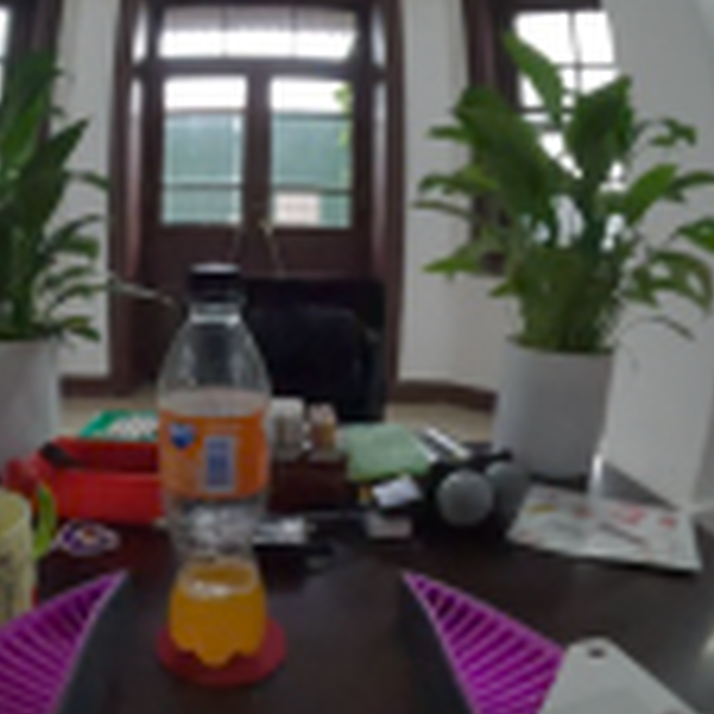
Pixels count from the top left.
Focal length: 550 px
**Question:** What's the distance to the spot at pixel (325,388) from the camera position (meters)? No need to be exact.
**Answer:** Approx. 1.1 m.

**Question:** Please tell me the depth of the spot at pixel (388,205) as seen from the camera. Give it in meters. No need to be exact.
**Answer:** Approx. 3.5 m.

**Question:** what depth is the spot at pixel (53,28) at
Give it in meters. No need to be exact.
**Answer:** Approx. 2.9 m.

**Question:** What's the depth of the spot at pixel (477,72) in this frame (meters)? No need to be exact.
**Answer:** Approx. 3.3 m.

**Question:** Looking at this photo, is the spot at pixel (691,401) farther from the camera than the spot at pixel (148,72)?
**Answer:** No.

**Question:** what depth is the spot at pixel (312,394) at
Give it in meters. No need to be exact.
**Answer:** Approx. 1.1 m.

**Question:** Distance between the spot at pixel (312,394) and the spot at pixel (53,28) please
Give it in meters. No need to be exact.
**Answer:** Approx. 3.5 m.

